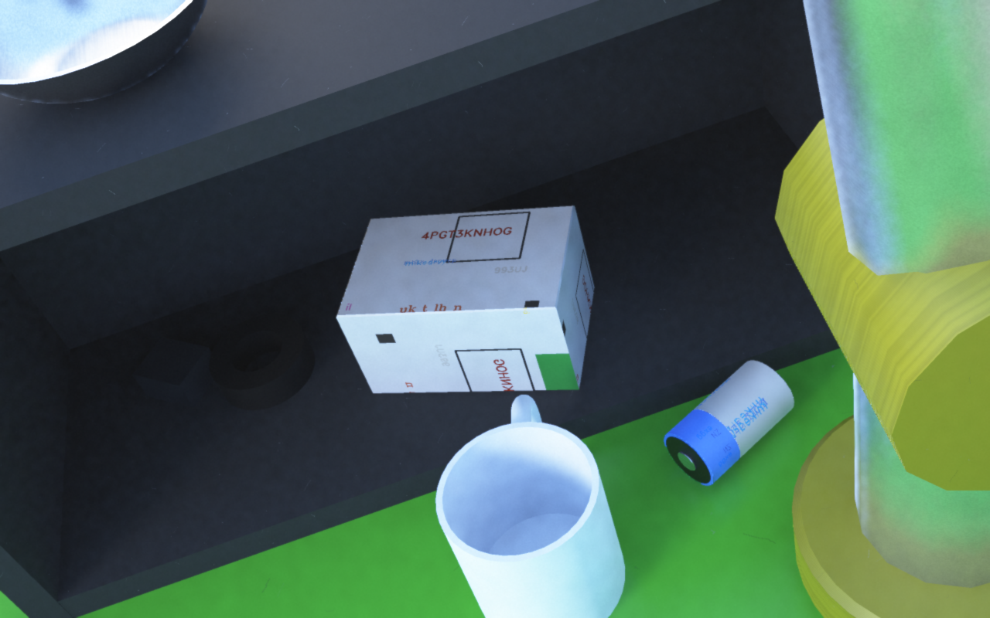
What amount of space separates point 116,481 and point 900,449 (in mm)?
446

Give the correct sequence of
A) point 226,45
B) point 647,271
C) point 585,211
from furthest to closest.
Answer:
point 585,211 > point 647,271 > point 226,45

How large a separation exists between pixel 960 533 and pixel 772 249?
24.1cm

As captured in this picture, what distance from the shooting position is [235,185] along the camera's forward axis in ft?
2.213

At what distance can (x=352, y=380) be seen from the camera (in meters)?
0.648

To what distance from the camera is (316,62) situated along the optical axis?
0.446 metres

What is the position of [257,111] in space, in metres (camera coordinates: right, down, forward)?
(-0.091, -0.076, 0.432)

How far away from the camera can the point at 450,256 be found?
0.603 metres

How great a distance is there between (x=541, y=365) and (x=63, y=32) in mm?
281

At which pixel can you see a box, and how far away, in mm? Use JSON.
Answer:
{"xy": [470, 302], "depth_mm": 575}

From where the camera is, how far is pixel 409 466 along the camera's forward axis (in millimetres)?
595

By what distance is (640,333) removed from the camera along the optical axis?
62.2 cm

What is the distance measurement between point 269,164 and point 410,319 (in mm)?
156

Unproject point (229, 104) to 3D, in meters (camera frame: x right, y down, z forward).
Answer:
(-0.104, -0.080, 0.440)

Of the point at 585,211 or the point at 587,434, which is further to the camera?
the point at 585,211

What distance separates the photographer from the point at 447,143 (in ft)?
2.269

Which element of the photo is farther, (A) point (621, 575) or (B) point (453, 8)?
(A) point (621, 575)

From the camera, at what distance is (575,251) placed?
60.8cm
